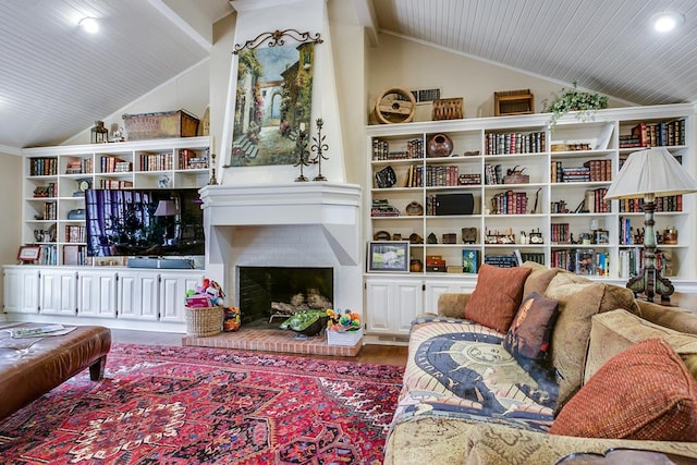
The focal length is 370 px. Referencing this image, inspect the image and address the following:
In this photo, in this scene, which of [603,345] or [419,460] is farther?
[603,345]

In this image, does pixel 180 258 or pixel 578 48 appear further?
pixel 180 258

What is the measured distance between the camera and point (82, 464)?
70.1 inches

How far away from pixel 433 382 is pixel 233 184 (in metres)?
2.83

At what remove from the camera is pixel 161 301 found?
426 centimetres

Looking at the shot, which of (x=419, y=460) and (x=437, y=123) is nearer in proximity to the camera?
(x=419, y=460)

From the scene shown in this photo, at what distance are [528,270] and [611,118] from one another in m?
2.12

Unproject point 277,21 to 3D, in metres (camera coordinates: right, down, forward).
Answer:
(-0.75, -2.21, 3.87)

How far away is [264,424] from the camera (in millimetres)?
2139

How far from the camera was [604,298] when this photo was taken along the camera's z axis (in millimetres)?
1498

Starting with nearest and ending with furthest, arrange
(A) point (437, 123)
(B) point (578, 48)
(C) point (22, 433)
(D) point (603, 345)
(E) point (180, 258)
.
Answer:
(D) point (603, 345), (C) point (22, 433), (B) point (578, 48), (A) point (437, 123), (E) point (180, 258)

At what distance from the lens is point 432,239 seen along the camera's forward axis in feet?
13.0

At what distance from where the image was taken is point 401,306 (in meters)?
3.74

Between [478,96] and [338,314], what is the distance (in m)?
2.77

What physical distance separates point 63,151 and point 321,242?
375 centimetres

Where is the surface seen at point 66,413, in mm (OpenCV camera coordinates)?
(-1741, 1118, 2287)

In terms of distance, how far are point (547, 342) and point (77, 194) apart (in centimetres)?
563

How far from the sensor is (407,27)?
3.97 meters

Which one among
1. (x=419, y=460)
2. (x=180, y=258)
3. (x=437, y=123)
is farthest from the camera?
(x=180, y=258)

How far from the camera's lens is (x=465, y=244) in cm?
382

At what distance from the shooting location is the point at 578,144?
3.69 m

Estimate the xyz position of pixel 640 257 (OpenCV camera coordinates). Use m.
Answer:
(2.77, 0.24, 3.50)

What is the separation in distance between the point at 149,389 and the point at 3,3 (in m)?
3.29
